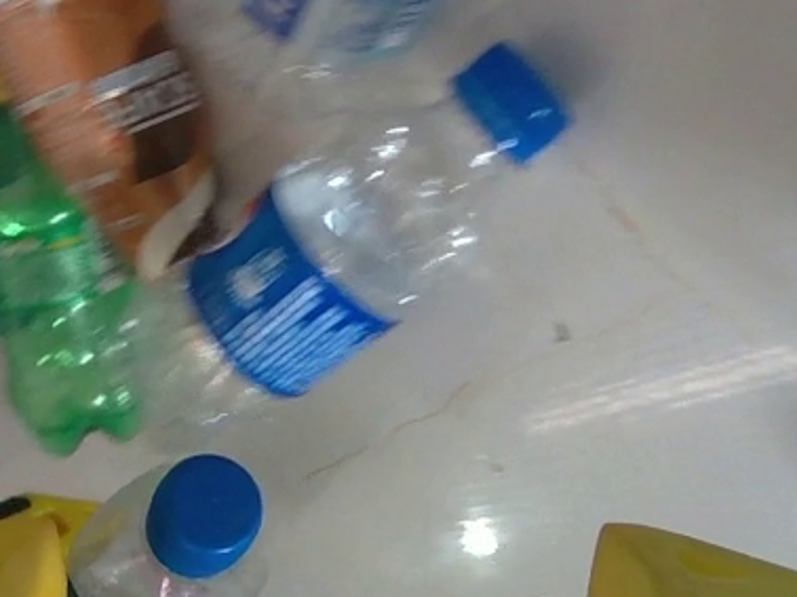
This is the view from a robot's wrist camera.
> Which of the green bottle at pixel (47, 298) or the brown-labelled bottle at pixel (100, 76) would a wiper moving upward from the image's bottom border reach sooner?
the green bottle
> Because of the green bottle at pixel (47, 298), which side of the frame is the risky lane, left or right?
left
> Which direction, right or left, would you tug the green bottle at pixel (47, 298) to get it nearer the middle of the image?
right
